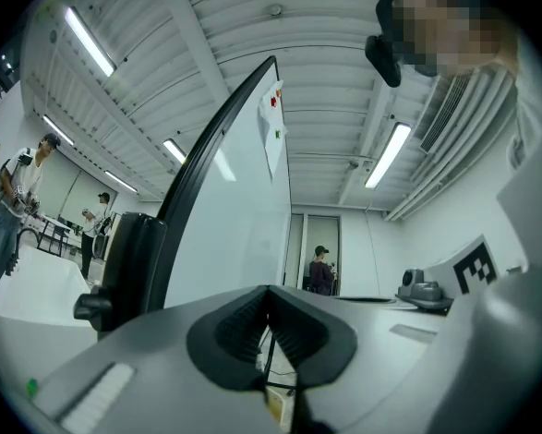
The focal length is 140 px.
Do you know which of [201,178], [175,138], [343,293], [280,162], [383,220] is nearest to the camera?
[201,178]

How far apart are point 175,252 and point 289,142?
5.825 ft

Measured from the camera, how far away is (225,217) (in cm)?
14.8

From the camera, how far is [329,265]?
2344 mm

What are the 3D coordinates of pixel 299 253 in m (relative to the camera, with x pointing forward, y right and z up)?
(2.488, 0.528, -0.673)

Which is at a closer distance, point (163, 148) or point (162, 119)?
point (162, 119)

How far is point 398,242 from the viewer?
85.12 inches

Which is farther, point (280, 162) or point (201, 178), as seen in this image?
point (280, 162)

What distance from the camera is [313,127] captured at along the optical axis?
1333mm

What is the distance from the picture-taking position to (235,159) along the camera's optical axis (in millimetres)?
155

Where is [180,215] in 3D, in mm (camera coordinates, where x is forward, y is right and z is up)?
(83, -60, 1)

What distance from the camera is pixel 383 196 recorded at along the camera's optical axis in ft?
6.935

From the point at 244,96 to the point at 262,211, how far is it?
210mm

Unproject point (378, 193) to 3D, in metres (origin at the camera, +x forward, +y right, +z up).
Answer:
(2.083, 1.875, 0.420)

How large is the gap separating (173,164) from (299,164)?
2094 mm

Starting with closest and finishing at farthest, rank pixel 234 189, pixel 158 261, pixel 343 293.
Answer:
pixel 158 261, pixel 234 189, pixel 343 293

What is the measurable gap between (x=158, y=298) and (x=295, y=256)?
2.557 metres

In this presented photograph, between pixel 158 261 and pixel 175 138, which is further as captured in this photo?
pixel 175 138

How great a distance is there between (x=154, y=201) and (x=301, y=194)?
3580 millimetres

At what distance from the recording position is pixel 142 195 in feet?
8.891

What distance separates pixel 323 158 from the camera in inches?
65.84

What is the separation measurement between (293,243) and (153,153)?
280.7 cm

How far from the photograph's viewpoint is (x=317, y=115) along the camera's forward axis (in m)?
1.197
